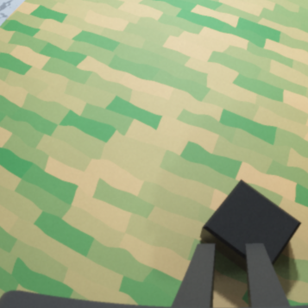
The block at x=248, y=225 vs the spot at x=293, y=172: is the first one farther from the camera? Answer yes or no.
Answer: no
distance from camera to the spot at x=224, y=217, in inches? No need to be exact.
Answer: 6 inches
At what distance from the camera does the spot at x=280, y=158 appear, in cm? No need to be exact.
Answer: 19 centimetres
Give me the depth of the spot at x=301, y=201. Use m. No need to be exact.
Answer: 0.17 metres
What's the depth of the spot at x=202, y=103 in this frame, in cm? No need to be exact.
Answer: 20 centimetres
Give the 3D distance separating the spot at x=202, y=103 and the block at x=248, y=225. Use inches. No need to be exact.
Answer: 3 inches
